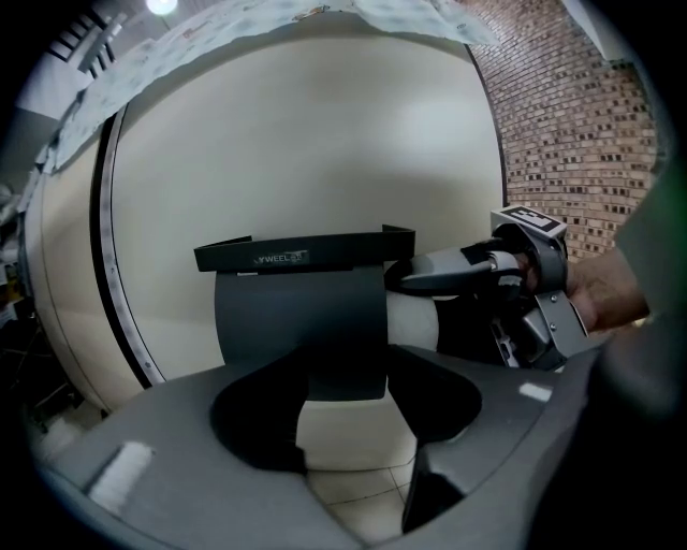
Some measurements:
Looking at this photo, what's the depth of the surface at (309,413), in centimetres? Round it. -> It's roughly 28cm from the lens.
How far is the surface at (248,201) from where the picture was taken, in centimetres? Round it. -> Its depth is about 19cm.
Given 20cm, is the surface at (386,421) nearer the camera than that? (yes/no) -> No.
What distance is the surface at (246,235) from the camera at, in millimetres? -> Somewhere near 198mm.
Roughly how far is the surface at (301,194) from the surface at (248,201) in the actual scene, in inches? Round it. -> I get 3in.
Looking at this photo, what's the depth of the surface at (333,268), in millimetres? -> Maybe 107mm.
